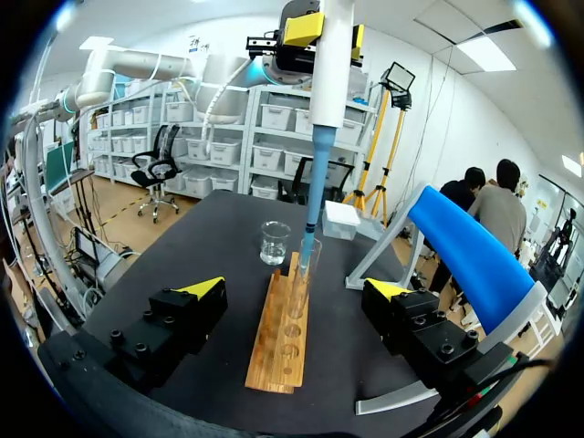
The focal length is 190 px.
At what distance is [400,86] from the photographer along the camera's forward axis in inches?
49.00

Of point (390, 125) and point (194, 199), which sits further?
point (194, 199)

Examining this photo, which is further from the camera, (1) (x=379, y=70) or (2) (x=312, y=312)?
(1) (x=379, y=70)

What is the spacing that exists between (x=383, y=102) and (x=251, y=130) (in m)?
1.284

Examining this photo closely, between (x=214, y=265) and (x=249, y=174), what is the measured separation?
1.681 meters

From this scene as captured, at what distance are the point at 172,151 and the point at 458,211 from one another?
239.3 cm

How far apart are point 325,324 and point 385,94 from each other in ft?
6.035

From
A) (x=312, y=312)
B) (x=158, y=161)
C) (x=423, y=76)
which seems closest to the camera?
(x=312, y=312)

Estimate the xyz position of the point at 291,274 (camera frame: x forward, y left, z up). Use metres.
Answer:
(0.305, 0.007, -0.098)

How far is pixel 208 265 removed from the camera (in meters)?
0.387

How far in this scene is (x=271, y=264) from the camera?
1.432 feet

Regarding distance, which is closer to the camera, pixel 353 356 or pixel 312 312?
pixel 353 356

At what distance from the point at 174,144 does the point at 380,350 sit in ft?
7.771

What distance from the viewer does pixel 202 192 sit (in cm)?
201.0

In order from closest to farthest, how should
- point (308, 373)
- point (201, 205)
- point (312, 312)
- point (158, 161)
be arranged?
point (308, 373)
point (312, 312)
point (201, 205)
point (158, 161)

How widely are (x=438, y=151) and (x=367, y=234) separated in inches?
97.04

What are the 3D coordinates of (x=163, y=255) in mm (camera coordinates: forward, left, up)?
(373, 314, -100)

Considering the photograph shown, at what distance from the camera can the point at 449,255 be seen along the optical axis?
183mm

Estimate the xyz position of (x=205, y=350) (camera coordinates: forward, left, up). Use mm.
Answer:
(219, 140, -213)

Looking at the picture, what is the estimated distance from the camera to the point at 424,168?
2161mm

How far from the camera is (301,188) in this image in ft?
5.088

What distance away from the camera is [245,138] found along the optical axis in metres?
1.759

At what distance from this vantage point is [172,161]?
1593 mm
